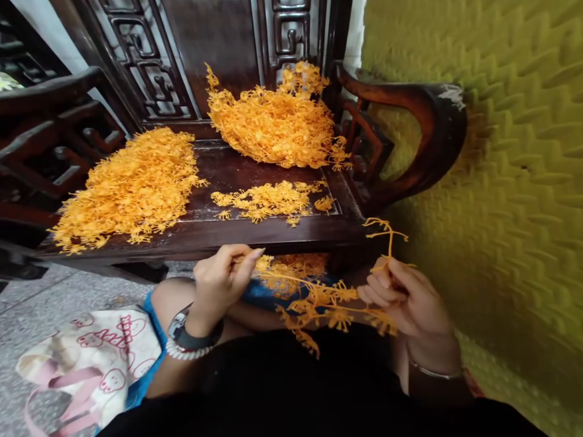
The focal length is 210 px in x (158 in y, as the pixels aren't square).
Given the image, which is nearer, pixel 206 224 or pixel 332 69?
pixel 206 224

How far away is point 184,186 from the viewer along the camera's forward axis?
457mm

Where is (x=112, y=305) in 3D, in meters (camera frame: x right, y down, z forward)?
(-0.519, 0.333, 0.606)

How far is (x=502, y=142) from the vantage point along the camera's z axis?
202 millimetres

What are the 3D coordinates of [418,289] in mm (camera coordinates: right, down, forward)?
(119, 88, 200)

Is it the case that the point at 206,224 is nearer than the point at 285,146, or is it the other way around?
the point at 206,224

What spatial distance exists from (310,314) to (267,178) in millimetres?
390

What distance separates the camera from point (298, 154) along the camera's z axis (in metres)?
0.485

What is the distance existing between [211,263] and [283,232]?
19.9 cm

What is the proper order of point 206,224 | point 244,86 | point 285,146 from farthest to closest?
1. point 244,86
2. point 285,146
3. point 206,224

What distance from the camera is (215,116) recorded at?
50.5 centimetres

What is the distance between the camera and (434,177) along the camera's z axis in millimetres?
239

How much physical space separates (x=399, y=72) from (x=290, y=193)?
33.4cm

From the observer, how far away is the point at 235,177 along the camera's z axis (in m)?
0.511

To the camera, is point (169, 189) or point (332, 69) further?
point (332, 69)

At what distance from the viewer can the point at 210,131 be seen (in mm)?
626

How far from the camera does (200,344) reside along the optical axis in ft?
0.835

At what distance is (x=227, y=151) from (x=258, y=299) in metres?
0.562

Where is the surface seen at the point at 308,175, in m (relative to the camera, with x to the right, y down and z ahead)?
(0.041, -0.140, 0.513)

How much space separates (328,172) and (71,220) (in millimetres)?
531

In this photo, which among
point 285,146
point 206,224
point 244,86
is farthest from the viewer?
point 244,86

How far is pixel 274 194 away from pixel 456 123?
30.1cm

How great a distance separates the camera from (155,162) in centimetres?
45.4
